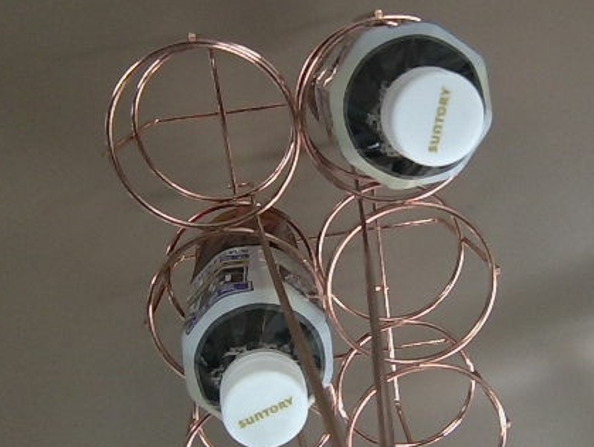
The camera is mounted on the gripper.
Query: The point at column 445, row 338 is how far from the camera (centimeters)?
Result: about 54.2 cm
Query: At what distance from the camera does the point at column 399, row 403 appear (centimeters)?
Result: about 55.7 cm
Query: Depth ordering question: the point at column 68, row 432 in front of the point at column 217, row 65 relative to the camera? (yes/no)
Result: no
